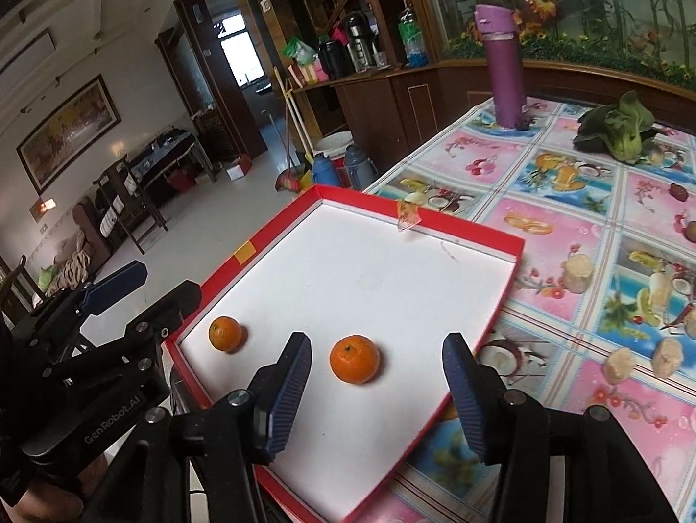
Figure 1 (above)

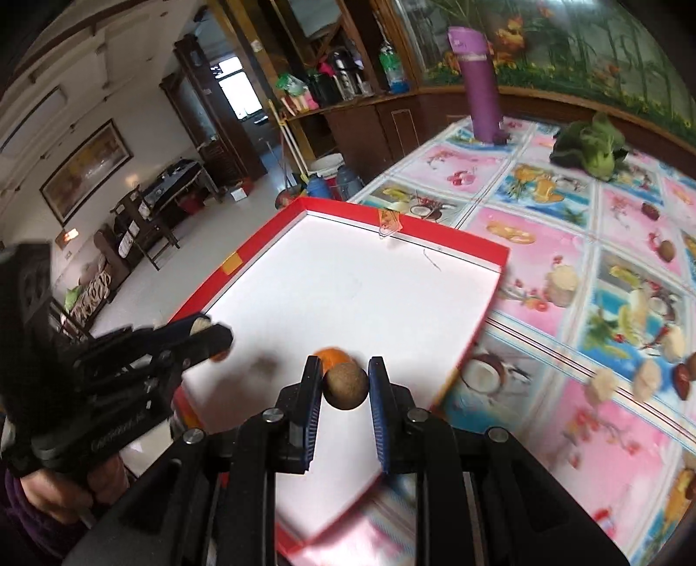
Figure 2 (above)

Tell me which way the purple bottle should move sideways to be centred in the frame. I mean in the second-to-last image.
left
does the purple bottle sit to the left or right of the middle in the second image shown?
right
